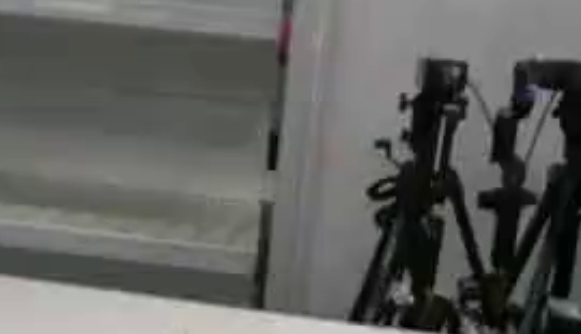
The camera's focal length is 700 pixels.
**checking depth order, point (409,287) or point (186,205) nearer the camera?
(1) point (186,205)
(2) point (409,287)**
2

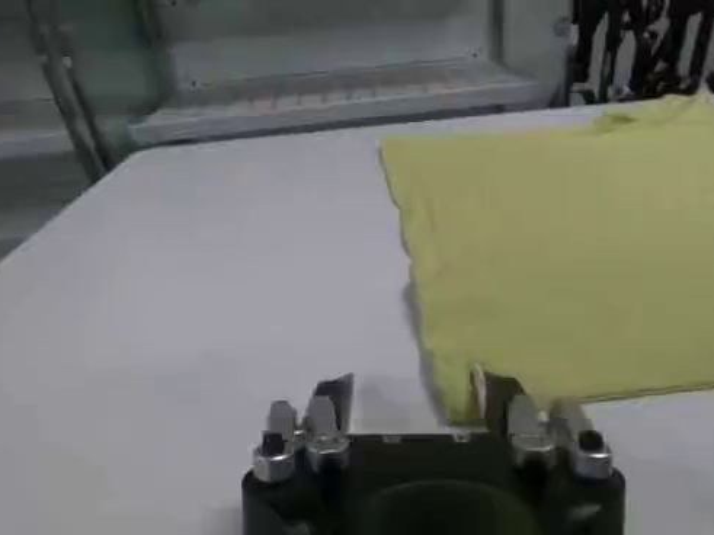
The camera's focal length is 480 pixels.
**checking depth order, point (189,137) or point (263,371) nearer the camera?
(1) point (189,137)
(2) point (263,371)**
2

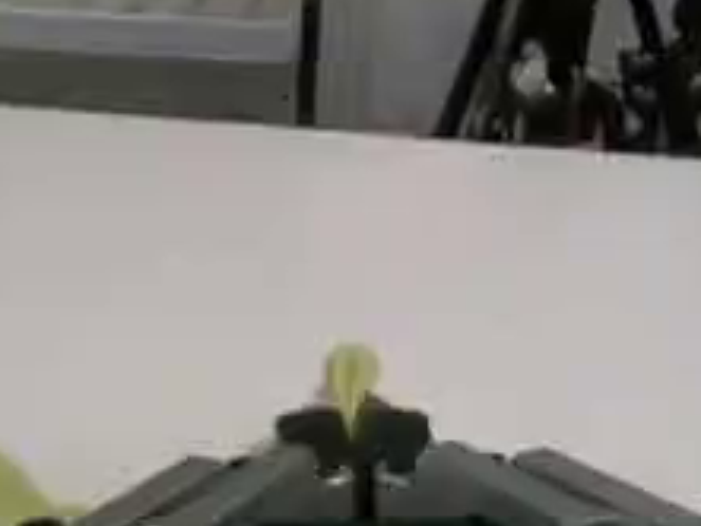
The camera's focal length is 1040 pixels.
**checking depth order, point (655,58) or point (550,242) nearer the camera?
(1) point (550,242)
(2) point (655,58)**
1

